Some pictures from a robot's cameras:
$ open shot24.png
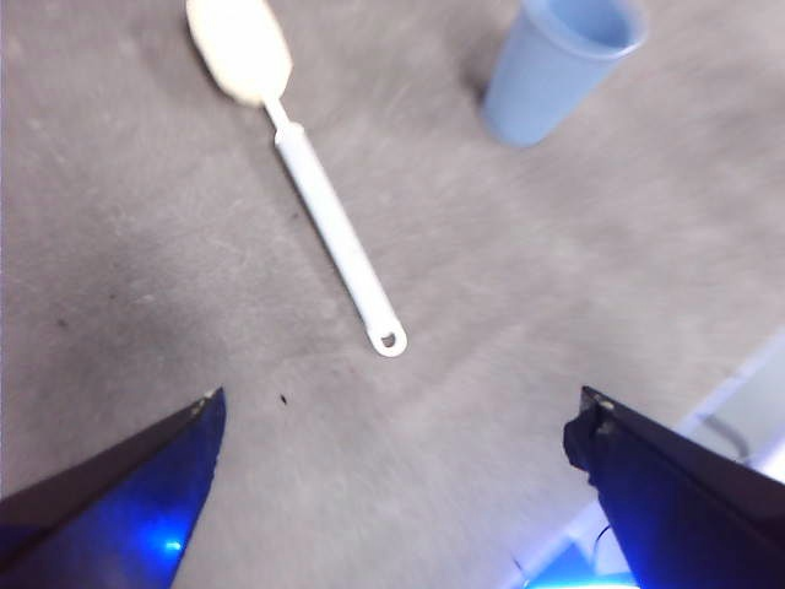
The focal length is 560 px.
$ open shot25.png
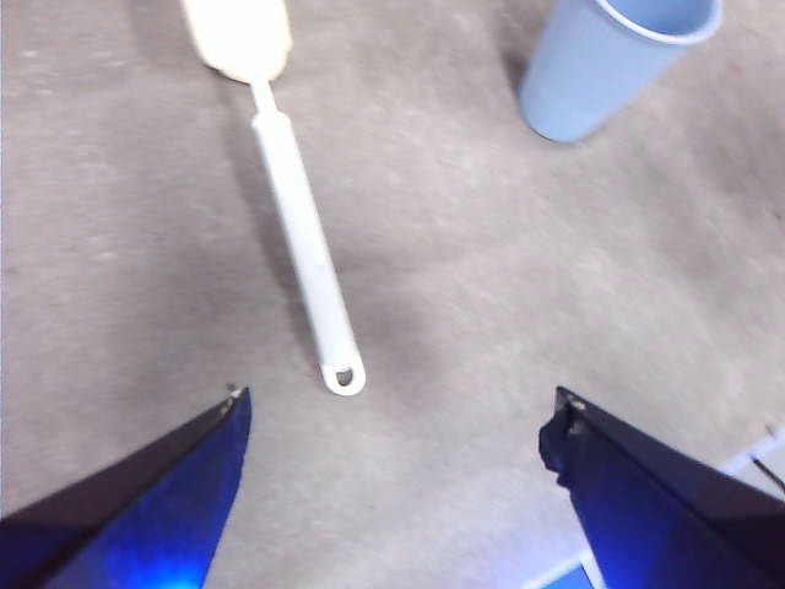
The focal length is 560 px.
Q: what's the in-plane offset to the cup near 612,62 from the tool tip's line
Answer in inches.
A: 4.5 in to the right / 3.3 in up
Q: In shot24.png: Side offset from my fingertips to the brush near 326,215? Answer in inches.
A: 1.9 in to the left
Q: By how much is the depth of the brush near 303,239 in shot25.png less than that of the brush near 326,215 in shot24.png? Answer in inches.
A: 2.2 in
